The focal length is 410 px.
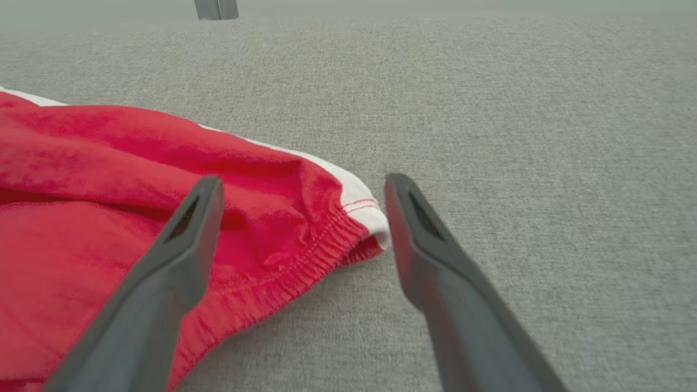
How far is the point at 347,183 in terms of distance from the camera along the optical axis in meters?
0.167

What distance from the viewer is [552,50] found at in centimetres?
29.7

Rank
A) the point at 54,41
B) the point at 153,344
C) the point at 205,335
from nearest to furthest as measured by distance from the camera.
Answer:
the point at 153,344 → the point at 205,335 → the point at 54,41

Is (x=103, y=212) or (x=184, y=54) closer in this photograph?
(x=103, y=212)

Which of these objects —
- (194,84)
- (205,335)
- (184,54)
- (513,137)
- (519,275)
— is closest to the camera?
(205,335)

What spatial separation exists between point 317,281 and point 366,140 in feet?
0.316

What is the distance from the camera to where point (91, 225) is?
5.77 inches

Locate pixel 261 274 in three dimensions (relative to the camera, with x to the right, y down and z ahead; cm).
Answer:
(-3.3, 3.0, 15.4)

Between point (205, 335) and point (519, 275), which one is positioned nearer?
point (205, 335)

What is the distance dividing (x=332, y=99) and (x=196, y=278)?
181mm

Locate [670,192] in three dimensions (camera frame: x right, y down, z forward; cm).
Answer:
(14.6, -0.2, 20.6)

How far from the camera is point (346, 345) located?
15.2 centimetres

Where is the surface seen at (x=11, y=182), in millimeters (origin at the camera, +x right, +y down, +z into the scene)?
(-137, -4, 148)

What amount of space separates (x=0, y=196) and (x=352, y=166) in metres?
0.159

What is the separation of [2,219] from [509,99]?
0.264 meters

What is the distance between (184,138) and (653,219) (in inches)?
8.21

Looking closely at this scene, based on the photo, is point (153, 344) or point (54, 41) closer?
point (153, 344)

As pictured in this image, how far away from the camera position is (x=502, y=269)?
0.174 metres

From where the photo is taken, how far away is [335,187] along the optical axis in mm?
164

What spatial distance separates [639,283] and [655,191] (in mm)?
56

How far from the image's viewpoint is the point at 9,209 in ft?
0.494

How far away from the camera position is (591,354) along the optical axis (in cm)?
15.6

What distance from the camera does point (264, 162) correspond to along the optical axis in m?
0.171
